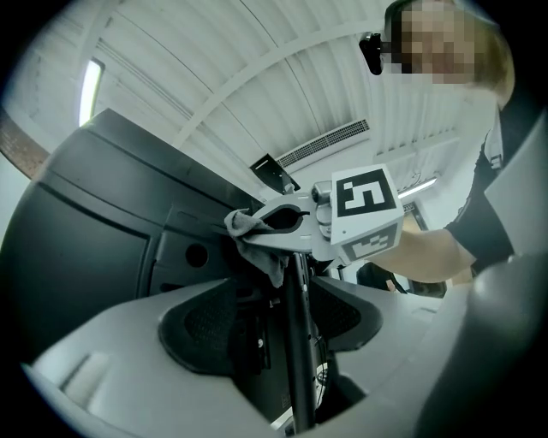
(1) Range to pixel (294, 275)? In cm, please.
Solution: That's 22.3 centimeters.
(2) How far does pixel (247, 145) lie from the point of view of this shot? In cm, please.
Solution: The camera is 147.1 centimeters from pixel (247, 145).
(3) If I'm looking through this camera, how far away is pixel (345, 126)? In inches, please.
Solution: Pixel (345, 126) sits about 43.0 inches away.
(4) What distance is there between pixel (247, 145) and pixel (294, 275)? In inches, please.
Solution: Just about 64.2 inches.
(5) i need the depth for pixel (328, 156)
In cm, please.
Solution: Close to 138.6 centimeters.
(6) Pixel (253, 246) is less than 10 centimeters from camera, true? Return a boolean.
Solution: False
